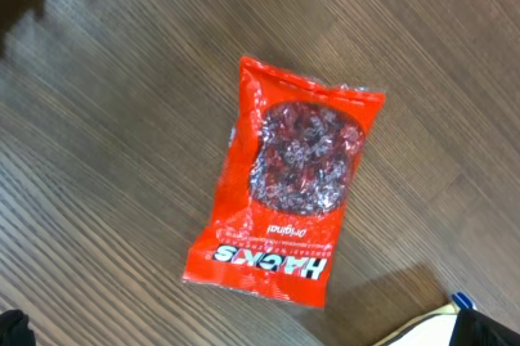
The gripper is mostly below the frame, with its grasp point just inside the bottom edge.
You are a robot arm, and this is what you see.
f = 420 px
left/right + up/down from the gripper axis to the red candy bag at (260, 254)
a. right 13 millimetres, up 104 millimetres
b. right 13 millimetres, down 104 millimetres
b
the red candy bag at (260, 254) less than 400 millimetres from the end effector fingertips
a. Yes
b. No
a
